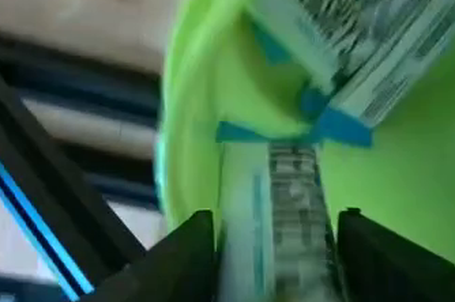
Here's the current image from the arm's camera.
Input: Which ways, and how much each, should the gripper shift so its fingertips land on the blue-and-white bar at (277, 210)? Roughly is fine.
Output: Left 1 millimetre, then up 8 millimetres, then back 5 millimetres
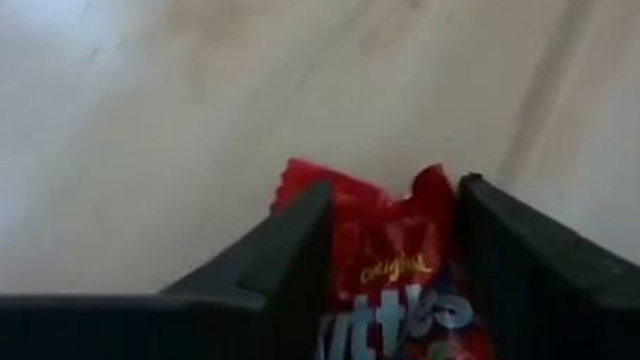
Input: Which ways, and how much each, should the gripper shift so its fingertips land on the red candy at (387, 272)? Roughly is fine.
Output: Left 3 millimetres, then down 8 millimetres, then back 17 millimetres
